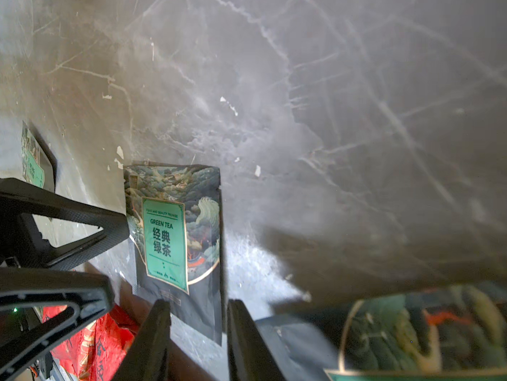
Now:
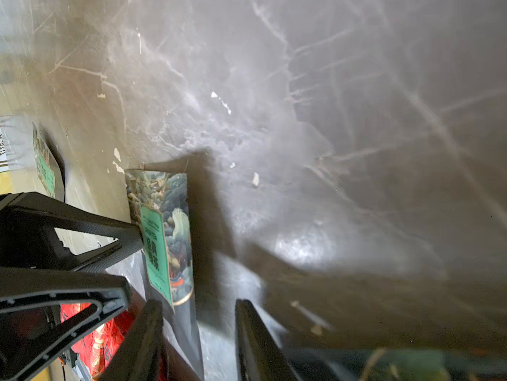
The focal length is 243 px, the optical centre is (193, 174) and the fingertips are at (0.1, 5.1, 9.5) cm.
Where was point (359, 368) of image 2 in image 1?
[342, 321]
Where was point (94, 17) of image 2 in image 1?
[106, 25]
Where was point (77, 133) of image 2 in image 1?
[75, 132]
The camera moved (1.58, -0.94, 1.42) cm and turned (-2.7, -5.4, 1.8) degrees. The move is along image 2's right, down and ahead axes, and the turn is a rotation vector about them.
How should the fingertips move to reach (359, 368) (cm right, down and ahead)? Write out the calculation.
Match in image 1: (342, 321)
Lens distortion: small
With the camera's turn undone = (342, 321) rotated by (2.7, 5.4, -1.8) degrees = (375, 310)
Shift in y = 310 − 368 = -58 px
Pixels from centre = 310 − 174 = 136 px
Depth = (focal length × move down − pixels from centre × move ahead) ÷ shift = (243 × (-0.94) − 136 × 1.42) ÷ (-58) = (-228.42 − 193.12) ÷ (-58) = -421.54 ÷ (-58) = 7.3 cm
Right of the camera ≈ 5.0 cm
Down from the camera ≈ 5.4 cm
From the fingertips = (right, down, depth) − fingertips = (5.0, 5.4, 7.3) − (0.1, 5.1, 9.5) = (4.9, 0.3, -2.2) cm
Would the fingertips close on that exact spot? maybe
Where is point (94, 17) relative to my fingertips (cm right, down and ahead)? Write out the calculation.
Match in image 1: (106, 25)
Lens distortion: small
With the camera's turn undone = (106, 25) rotated by (2.7, 5.4, -1.8) degrees = (124, 16)
Shift in x = 124 − 94 = 30 px
Pixels from centre = 124 − 193 = -69 px
Depth = (focal length × move right − pixels from centre × move ahead) ÷ shift = (243 × 1.58 − (-69) × 1.42) ÷ 30 = (383.94 − (-97.98)) ÷ 30 = 481.92 ÷ 30 = 16.1 cm
Right of the camera ≈ -6.6 cm
Down from the camera ≈ -9.7 cm
From the fingertips = (right, down, depth) − fingertips = (-6.6, -9.7, 16.1) − (0.1, 5.1, 9.5) = (-6.7, -14.8, 6.6) cm
Would the fingertips close on that exact spot? no
